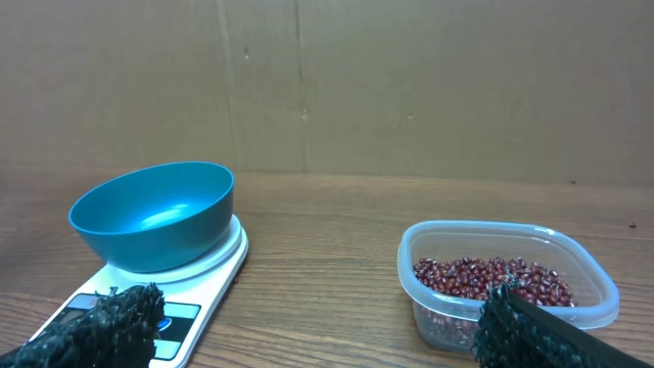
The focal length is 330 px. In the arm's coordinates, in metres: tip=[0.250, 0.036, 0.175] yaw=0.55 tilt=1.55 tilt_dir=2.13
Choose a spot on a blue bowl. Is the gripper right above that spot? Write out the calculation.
Blue bowl: pixel (141, 213)
Spot straight below the gripper: below the picture
Gap right in the picture ~ -0.244 m
Gap up in the picture ~ 0.291 m
Picture right, in the arm's axes = (cos(yaw), sin(yaw)) = (cos(0.55), sin(0.55)) = (0.853, 0.523)
Picture up, in the arm's axes = (-sin(yaw), cos(yaw)) = (-0.523, 0.853)
Move = gap right * picture right + gap up * picture up = -0.244 * (0.853, 0.523) + 0.291 * (-0.523, 0.853) = (-0.360, 0.121) m
Goal = tip + move = (0.250, 0.036) + (-0.360, 0.121) = (-0.110, 0.157) m
Distance to move = sqrt((-0.360)**2 + 0.121**2) = 0.380 m
Lined up (within 0.02 m)? 0.380 >= 0.02, so no
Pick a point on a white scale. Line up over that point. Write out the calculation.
White scale: pixel (194, 285)
Spot straight below the gripper: below the picture
Gap right in the picture ~ -0.143 m
Gap up in the picture ~ 0.191 m
Picture right, in the arm's axes = (cos(yaw), sin(yaw)) = (cos(0.55), sin(0.55)) = (0.853, 0.523)
Picture up, in the arm's axes = (-sin(yaw), cos(yaw)) = (-0.523, 0.853)
Move = gap right * picture right + gap up * picture up = -0.143 * (0.853, 0.523) + 0.191 * (-0.523, 0.853) = (-0.222, 0.088) m
Goal = tip + move = (0.250, 0.036) + (-0.222, 0.088) = (0.028, 0.124) m
Distance to move = sqrt((-0.222)**2 + 0.088**2) = 0.239 m
Lined up before the move (within 0.02 m)? 0.239 >= 0.02, so no
